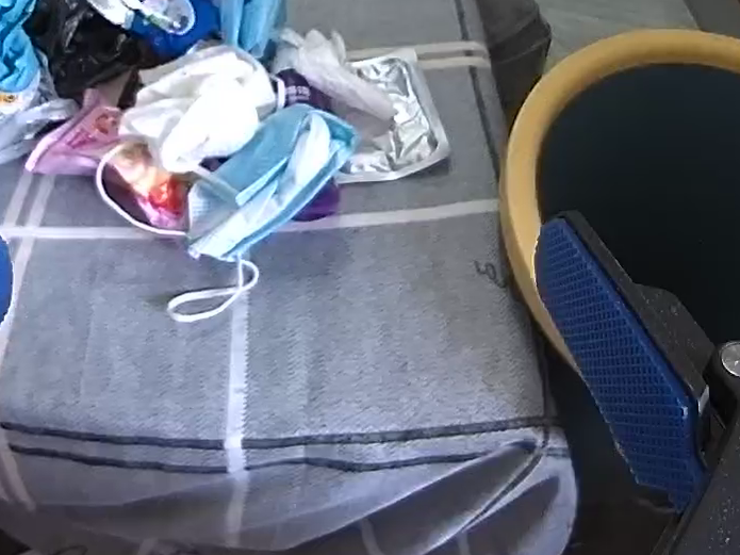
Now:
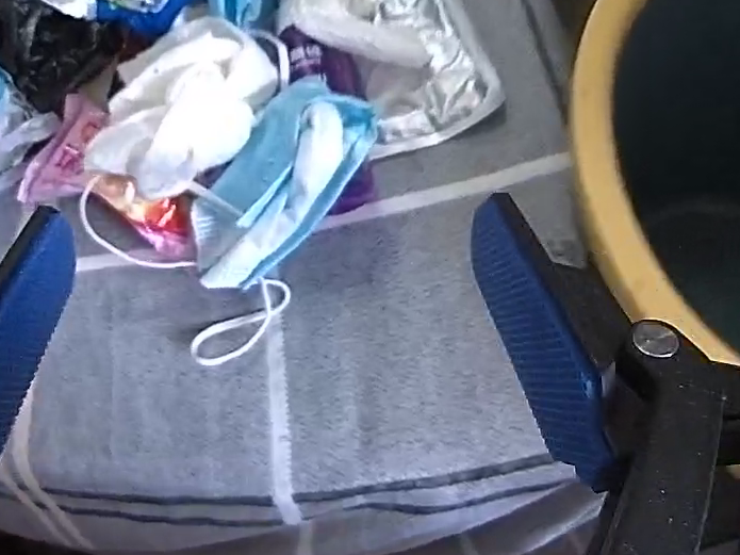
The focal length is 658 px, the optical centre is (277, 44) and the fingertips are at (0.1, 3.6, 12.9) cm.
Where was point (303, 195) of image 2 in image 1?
[292, 184]
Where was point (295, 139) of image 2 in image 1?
[293, 139]
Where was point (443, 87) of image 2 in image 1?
[402, 138]
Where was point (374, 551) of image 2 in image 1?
[293, 527]
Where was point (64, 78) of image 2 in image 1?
[87, 74]
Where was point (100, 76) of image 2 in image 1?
[117, 79]
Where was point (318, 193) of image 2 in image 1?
[304, 185]
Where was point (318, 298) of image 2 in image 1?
[280, 283]
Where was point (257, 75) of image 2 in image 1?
[264, 92]
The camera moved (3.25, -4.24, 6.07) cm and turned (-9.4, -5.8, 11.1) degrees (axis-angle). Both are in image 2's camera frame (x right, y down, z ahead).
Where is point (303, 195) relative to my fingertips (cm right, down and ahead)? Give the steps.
Same point in image 1: (292, 184)
Lens distortion: small
Corrected for the turn = (292, 184) rotated by (9.4, 5.8, -11.1) degrees = (374, 64)
Parallax in y = 64 - 195 = -131 px
Pixels from centre = 64 - 44 = 20 px
Depth = (focal length * move down - pixels from centre * move ahead) / parallax = (658 * (-4.24) - 20 * 6.07) / (-131) = (-2789.92 - 121.4) / (-131) = -2911.32 / (-131) = 22.2 cm
Right of the camera = (x - centre x) * depth / focal length = (303 - 277) * 22.2 / 658 = 0.9 cm
Down from the camera = (y - centre y) * depth / focal length = (195 - 44) * 22.2 / 658 = 5.1 cm
Offset = (right, down, depth) - fingertips = (0.9, 5.1, 22.2) - (0.1, 3.6, 12.9) = (0.8, 1.5, 9.3) cm
Between the fingers? no
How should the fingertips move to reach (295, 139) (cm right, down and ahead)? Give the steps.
Same point in image 1: (293, 139)
Lens distortion: small
Corrected for the turn = (293, 139) rotated by (9.4, 5.8, -11.1) degrees = (367, 20)
Parallax in y = 20 - 139 = -119 px
Pixels from centre = 20 - 44 = -24 px
Depth = (focal length * move down - pixels from centre * move ahead) / parallax = (658 * (-4.24) - (-24) * 6.07) / (-119) = (-2789.92 - (-145.68)) / (-119) = -2644.24 / (-119) = 22.2 cm
Right of the camera = (x - centre x) * depth / focal length = (295 - 277) * 22.2 / 658 = 0.6 cm
Down from the camera = (y - centre y) * depth / focal length = (139 - 44) * 22.2 / 658 = 3.2 cm
Offset = (right, down, depth) - fingertips = (0.6, 3.2, 22.2) - (0.1, 3.6, 12.9) = (0.5, -0.4, 9.3) cm
Between the fingers? no
